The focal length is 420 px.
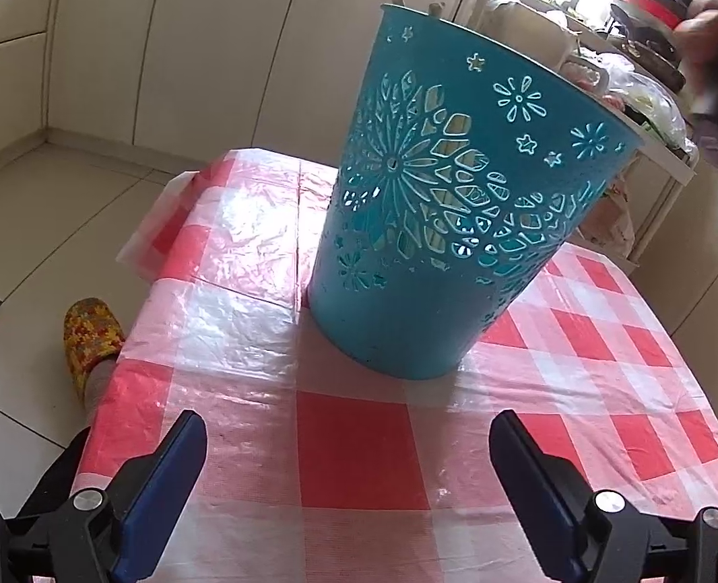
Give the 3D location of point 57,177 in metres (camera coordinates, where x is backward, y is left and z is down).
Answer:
(-0.948, 0.879, -0.345)

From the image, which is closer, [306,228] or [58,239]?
[306,228]

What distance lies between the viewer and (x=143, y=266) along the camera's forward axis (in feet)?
1.38

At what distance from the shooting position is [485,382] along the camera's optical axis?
23.3 cm

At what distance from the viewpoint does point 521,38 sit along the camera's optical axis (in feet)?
2.30

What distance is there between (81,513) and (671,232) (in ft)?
4.15

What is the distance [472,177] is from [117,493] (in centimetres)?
14.7

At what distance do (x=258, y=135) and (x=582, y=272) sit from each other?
2.941ft

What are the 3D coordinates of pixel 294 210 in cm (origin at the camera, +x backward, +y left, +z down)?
(-31.4, 4.9, -6.3)

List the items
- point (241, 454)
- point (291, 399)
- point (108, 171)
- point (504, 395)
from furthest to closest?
point (108, 171)
point (504, 395)
point (291, 399)
point (241, 454)

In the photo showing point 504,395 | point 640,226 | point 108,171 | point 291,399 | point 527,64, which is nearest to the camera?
point 527,64

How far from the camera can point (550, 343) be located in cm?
29.2

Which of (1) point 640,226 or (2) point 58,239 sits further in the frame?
(1) point 640,226

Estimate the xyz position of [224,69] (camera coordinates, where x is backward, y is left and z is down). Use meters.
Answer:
(-0.925, 0.342, -0.579)

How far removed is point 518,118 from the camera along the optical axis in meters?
0.13

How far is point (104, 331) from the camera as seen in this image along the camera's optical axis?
536 millimetres

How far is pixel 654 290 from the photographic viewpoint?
92.8 centimetres

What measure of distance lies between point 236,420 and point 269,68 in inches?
39.20

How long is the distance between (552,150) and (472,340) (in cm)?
11.1

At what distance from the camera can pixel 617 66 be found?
62.8 cm

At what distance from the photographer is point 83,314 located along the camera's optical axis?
549 millimetres

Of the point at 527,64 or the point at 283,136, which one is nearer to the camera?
the point at 527,64

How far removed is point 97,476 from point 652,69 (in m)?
1.33
